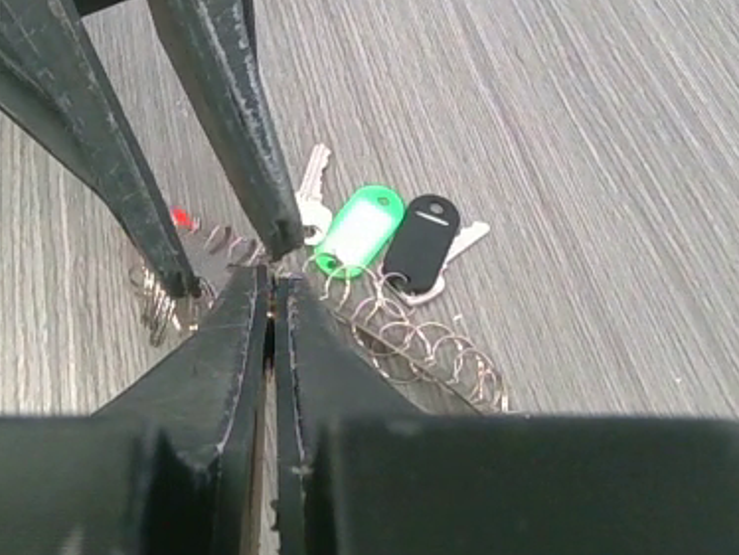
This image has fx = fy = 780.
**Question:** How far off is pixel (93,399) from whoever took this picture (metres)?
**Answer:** approximately 0.266 m

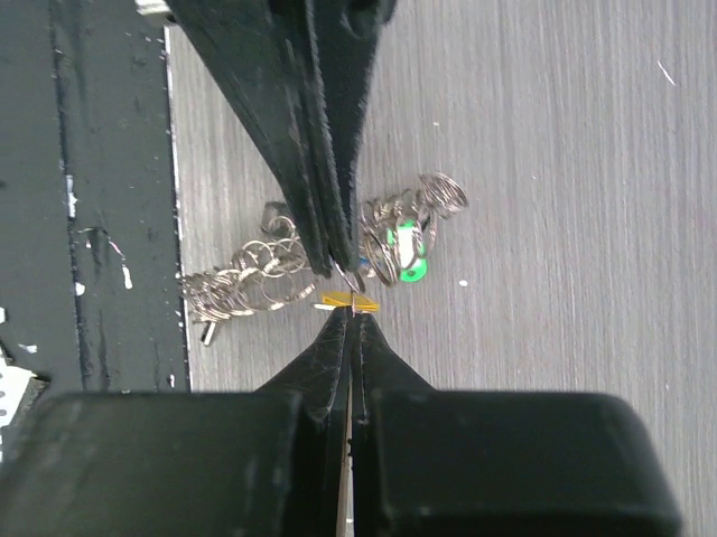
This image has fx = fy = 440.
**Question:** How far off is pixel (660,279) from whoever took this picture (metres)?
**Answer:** approximately 0.352 m

